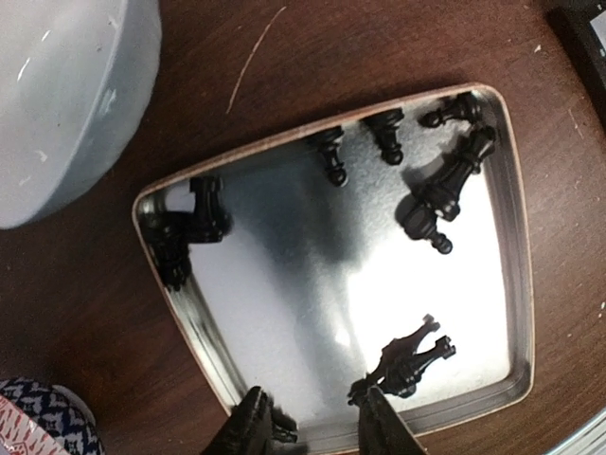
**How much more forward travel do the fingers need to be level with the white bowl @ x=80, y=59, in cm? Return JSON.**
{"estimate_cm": 7.1}

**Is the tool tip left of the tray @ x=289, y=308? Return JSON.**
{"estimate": false}

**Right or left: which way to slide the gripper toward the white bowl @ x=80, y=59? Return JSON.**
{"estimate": "left"}

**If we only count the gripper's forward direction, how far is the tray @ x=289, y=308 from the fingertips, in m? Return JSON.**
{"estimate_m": 0.058}

